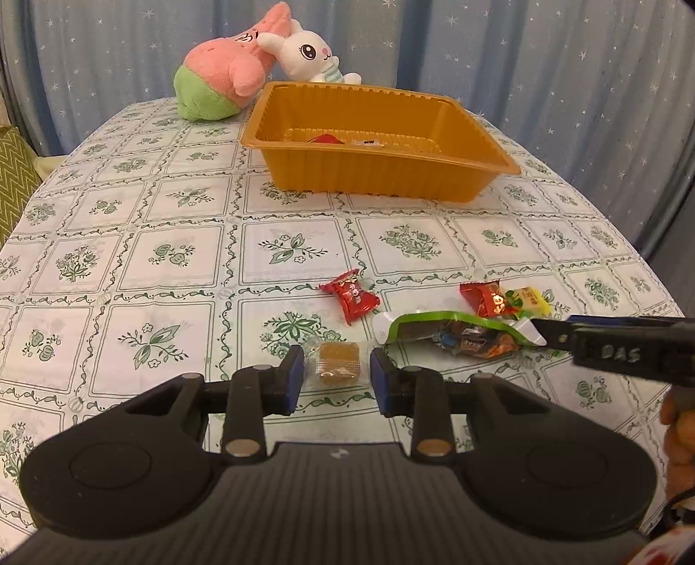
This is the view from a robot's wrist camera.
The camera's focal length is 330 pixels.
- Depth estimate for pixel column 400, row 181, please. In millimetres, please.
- The camera sees pixel column 400, row 181 at a depth of 300 millimetres.
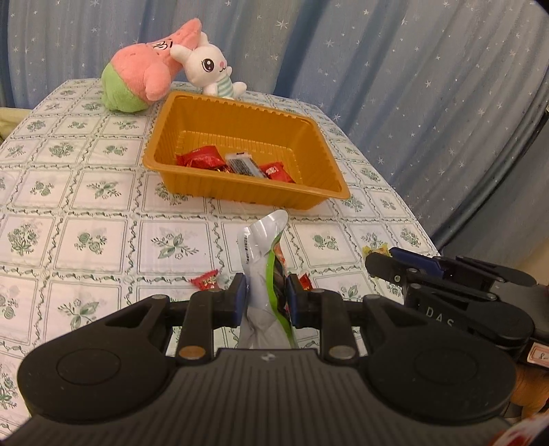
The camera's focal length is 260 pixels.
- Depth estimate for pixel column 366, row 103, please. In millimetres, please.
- The camera sees pixel column 366, row 103 at a depth of 796 millimetres.
